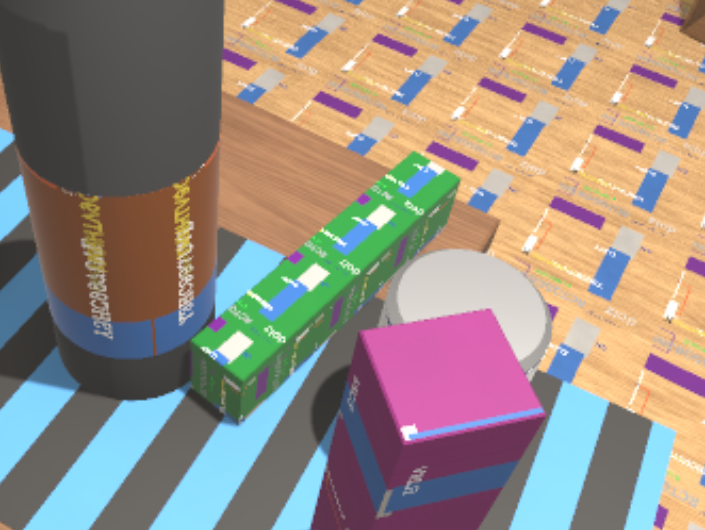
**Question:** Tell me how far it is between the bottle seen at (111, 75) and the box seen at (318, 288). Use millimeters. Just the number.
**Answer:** 199

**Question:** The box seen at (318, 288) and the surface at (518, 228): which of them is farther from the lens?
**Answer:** surface at (518, 228)

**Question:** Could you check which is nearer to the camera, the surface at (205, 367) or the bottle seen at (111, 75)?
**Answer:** bottle seen at (111, 75)

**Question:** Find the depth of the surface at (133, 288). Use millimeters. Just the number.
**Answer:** 382

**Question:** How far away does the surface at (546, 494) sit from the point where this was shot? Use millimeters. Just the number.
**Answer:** 454

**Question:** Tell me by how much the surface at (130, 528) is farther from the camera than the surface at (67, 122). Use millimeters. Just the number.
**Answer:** 100

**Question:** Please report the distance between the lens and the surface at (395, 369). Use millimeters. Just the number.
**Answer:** 263

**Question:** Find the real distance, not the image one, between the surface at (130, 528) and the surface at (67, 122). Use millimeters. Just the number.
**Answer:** 206

